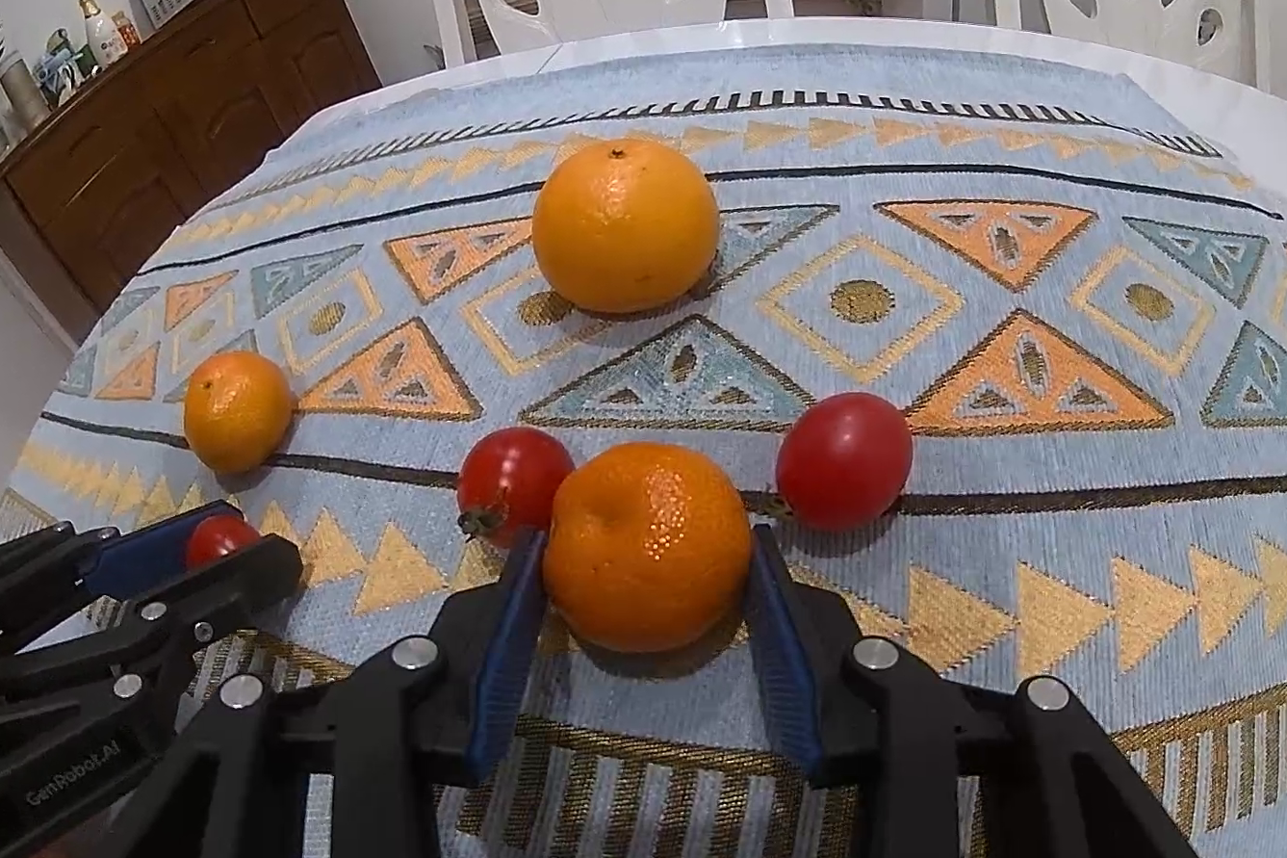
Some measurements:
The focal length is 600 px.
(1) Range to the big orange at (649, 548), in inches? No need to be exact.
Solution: 4
